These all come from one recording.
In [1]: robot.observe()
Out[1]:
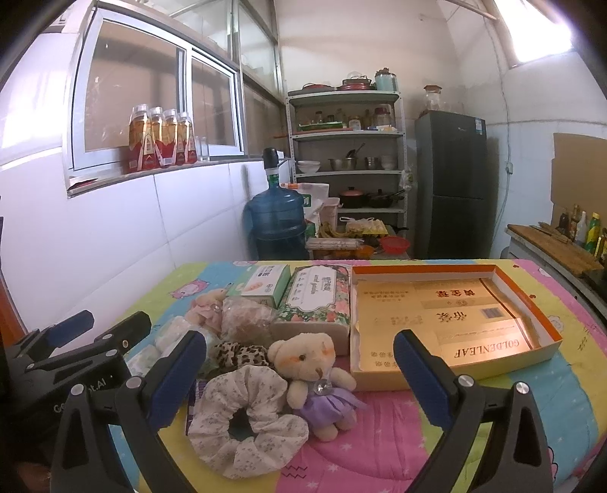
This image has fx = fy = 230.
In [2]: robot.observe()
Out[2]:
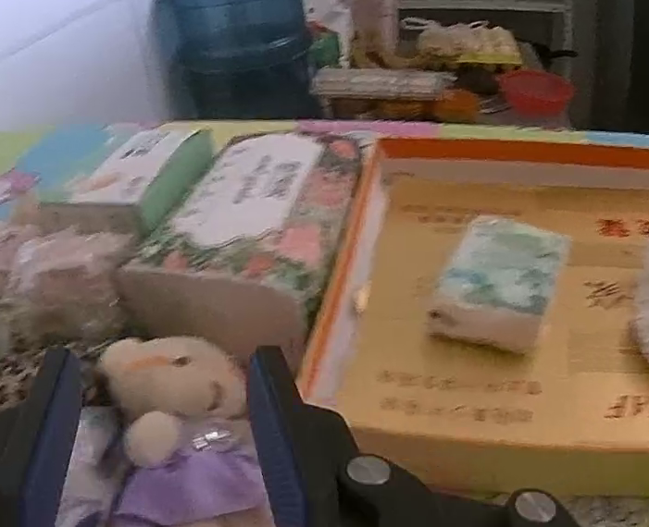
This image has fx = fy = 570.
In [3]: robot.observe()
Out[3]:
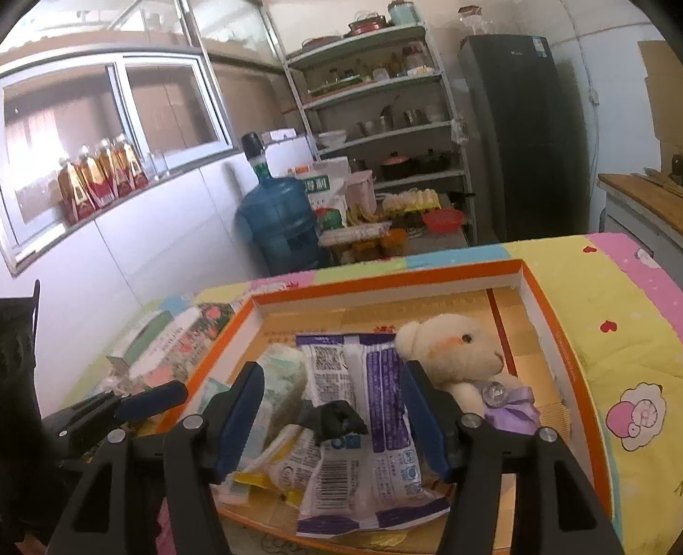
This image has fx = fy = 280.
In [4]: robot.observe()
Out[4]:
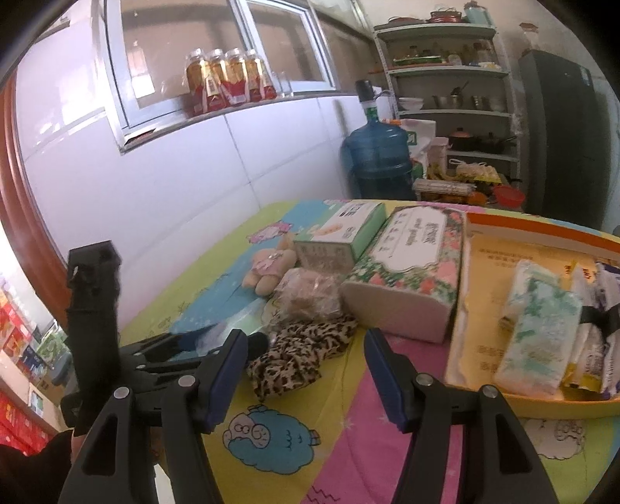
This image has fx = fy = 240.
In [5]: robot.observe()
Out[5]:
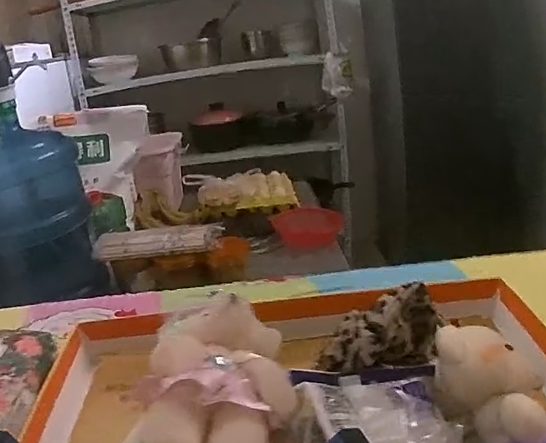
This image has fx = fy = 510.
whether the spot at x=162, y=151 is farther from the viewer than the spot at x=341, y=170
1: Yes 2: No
2
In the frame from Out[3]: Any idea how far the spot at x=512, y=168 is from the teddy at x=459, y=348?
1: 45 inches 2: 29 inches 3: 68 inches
3
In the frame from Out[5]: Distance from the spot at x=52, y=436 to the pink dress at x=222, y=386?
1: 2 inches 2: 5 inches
2
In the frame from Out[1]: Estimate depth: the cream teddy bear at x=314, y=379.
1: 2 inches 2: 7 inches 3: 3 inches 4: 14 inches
2
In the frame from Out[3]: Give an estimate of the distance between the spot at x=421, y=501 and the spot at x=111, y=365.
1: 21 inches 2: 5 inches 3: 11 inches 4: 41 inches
1
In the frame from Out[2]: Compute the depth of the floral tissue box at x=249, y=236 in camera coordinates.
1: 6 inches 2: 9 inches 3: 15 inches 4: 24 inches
2
